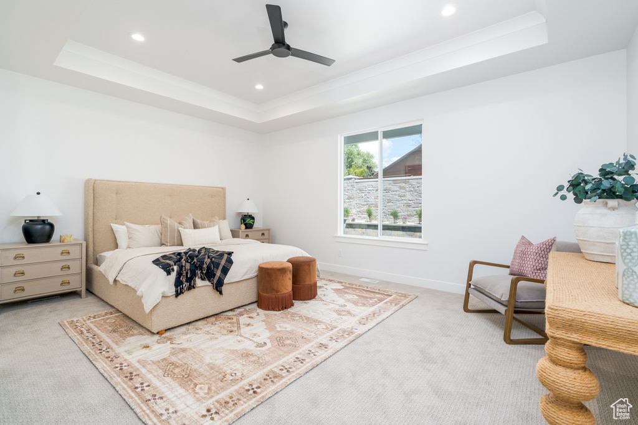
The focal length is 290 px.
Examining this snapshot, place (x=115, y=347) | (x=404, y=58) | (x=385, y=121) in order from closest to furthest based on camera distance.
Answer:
(x=115, y=347) < (x=404, y=58) < (x=385, y=121)

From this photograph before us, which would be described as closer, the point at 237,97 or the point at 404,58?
the point at 404,58

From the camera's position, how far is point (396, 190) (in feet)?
14.7

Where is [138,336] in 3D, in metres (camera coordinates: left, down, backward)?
(1.52, 1.04, -2.48)

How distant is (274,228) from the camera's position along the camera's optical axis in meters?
5.93

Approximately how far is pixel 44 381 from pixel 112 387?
47 centimetres

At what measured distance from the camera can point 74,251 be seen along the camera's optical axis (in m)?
3.43

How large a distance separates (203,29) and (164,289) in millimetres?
2595

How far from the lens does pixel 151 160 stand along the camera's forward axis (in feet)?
14.7

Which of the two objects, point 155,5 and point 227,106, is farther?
point 227,106

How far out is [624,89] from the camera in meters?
2.84

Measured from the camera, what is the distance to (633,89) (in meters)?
2.62

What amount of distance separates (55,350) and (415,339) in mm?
2854

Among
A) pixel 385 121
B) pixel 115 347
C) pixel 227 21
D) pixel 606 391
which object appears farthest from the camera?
pixel 385 121

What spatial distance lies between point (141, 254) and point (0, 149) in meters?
2.06

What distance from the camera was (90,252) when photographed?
12.3 ft

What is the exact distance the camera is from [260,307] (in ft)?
10.4

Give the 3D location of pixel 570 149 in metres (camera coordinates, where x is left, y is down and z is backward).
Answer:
(-2.63, -0.66, -3.08)

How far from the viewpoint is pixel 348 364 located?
2096 mm

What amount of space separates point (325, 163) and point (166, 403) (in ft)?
13.4

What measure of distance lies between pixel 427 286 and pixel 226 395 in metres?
3.08

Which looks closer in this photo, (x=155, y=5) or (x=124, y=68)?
(x=155, y=5)

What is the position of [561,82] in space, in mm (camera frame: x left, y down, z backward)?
(-2572, -1383, -3127)
